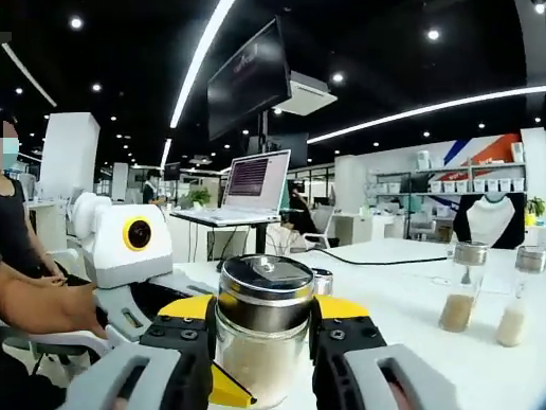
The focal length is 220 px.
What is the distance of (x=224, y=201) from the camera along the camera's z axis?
3.186 feet

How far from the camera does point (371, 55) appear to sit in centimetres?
234.7

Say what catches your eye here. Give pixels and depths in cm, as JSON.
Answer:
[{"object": "laptop", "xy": [255, 181], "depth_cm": 86.6}]

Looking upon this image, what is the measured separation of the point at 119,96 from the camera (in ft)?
10.687

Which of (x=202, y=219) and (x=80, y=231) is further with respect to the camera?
(x=202, y=219)

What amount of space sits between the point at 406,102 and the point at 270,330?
4.590 metres

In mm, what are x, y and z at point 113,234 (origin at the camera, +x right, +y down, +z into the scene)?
(-117, 23, 134)

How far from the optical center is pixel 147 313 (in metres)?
0.151

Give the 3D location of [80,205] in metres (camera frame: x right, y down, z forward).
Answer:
(-0.158, 0.002, 0.134)

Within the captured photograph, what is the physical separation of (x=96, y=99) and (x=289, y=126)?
14.067 ft

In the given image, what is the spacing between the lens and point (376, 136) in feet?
16.541

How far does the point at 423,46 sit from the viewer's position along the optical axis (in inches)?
71.89

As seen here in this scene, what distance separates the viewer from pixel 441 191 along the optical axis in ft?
12.712

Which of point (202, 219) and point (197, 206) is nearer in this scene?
point (202, 219)

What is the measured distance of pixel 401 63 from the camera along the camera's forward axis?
2.326 m

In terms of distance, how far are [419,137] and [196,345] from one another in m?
5.870

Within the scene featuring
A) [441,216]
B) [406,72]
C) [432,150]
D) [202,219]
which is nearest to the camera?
[202,219]

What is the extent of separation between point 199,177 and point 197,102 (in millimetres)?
2166
